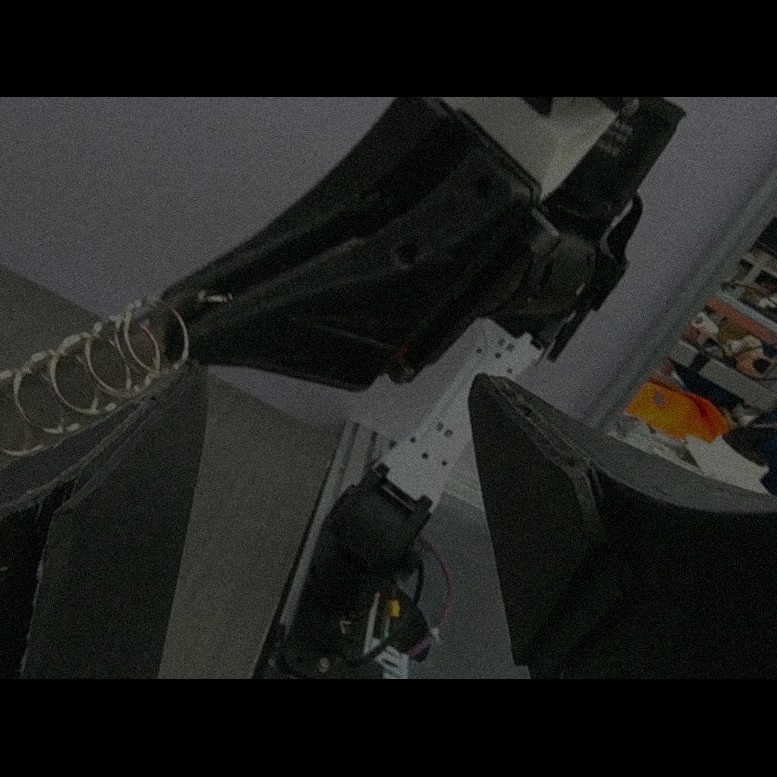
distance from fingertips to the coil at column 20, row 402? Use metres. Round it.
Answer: Distance is 0.08 meters.
